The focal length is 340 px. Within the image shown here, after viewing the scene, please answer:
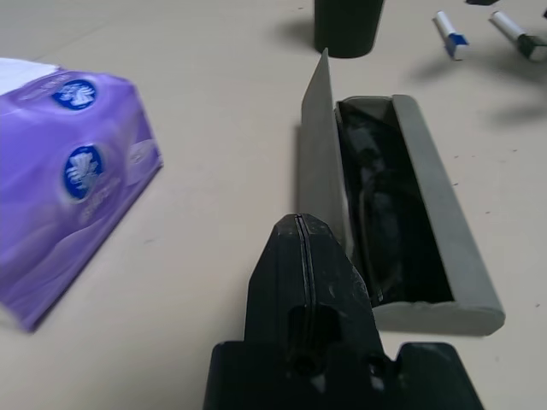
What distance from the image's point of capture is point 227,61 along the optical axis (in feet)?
1.069

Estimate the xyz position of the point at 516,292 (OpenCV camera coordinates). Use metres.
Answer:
(0.111, 0.039, 0.153)

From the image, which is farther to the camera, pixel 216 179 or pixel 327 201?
pixel 216 179

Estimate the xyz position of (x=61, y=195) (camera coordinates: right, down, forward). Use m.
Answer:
(-0.092, -0.005, 0.145)

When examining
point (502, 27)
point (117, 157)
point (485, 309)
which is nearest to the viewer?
point (485, 309)

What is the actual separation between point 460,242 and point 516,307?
40 millimetres

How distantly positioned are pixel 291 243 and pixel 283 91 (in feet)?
0.702

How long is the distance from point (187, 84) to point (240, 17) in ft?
0.547

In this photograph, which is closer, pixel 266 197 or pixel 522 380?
pixel 522 380

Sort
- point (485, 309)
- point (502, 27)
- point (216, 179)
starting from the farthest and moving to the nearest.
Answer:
point (502, 27), point (216, 179), point (485, 309)

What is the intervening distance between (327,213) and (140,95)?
22.3 cm

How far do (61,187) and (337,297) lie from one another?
0.128 metres

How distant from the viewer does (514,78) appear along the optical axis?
286mm

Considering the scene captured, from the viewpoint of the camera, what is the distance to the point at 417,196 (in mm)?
165

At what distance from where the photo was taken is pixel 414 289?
0.428 feet

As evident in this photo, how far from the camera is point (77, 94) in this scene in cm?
16.4

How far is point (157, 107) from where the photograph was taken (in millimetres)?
274

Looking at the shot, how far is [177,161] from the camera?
0.227 m

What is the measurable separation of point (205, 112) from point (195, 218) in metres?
0.111

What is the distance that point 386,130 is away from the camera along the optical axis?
20.3 centimetres

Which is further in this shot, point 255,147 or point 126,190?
point 255,147

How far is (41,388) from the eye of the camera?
13.4 centimetres

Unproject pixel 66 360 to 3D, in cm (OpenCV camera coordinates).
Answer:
(-8.8, 6.5, 14.1)
